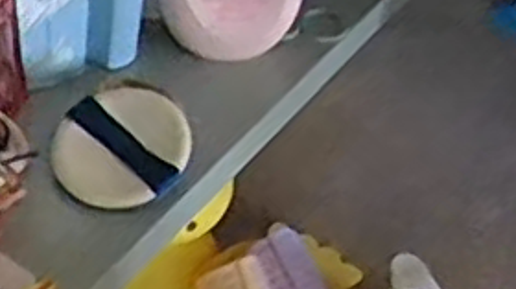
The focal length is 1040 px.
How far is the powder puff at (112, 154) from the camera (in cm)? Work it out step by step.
Edges: (50, 146), (192, 146)
Physical size ≈ 5.4 cm
Size in pixels = 192 - 50 = 142 px
Distance = focal length · physical size / size in pixels = 1040 · 5.4 / 142 = 39.5 cm
